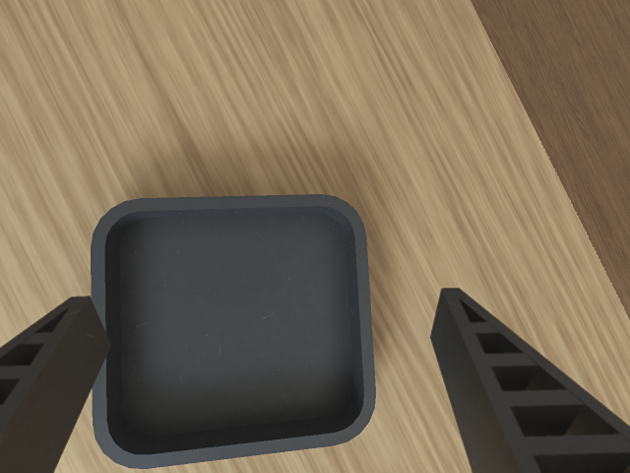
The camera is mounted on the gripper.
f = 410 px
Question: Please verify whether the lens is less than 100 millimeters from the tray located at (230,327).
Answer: No

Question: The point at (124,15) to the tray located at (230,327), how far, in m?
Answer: ~0.192 meters

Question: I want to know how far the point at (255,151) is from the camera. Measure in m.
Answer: ~0.246 meters

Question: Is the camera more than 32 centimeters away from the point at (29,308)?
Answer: No

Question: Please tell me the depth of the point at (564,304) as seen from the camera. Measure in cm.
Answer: ~26.9 centimeters

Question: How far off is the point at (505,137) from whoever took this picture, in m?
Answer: ~0.273 meters

